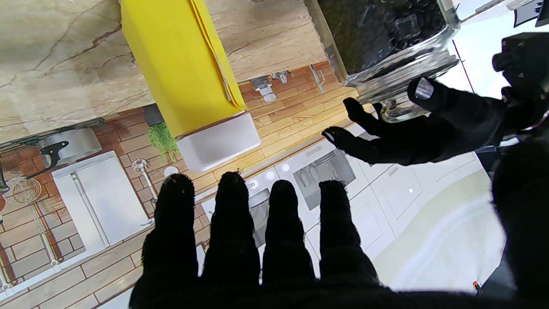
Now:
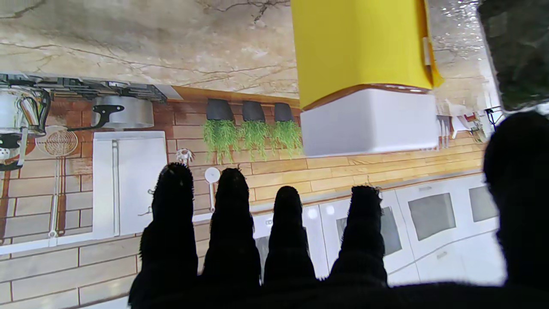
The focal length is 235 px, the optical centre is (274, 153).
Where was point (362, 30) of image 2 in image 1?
[175, 96]
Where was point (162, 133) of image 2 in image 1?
[112, 152]
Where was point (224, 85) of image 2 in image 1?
[144, 102]
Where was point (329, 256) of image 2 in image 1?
hidden
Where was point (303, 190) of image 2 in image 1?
[257, 159]
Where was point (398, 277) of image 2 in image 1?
[357, 201]
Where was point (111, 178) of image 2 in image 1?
[83, 205]
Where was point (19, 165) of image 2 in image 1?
[0, 220]
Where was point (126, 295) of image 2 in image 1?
[133, 285]
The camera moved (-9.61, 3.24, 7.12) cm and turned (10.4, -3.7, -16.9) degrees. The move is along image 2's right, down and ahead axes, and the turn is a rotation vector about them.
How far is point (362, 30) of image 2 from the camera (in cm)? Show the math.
Same point in image 1: (175, 96)
Lens distortion: small
With the camera's turn undone = (175, 96) rotated by (-10.4, 3.7, 16.9) degrees = (209, 117)
Disparity in x = 209 - 362 = -153 px
Pixels from centre = 209 - 274 = -65 px
Depth = (focal length * move right - pixels from centre * move ahead) / disparity = (235 * (-9.61) - (-65) * 7.12) / (-153) = (-2258.35 - (-462.8)) / (-153) = -1795.55 / (-153) = 11.7 cm
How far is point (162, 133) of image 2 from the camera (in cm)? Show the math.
Same point in image 1: (112, 152)
Lens distortion: small
With the camera's turn undone = (112, 152) rotated by (-10.4, 3.7, 16.9) degrees = (134, 150)
Disparity in x = 134 - 162 = -28 px
Pixels from centre = 134 - 274 = -140 px
Depth = (focal length * move right - pixels from centre * move ahead) / disparity = (235 * (-9.61) - (-140) * 7.12) / (-28) = (-2258.35 - (-996.8)) / (-28) = -1261.55 / (-28) = 45.1 cm
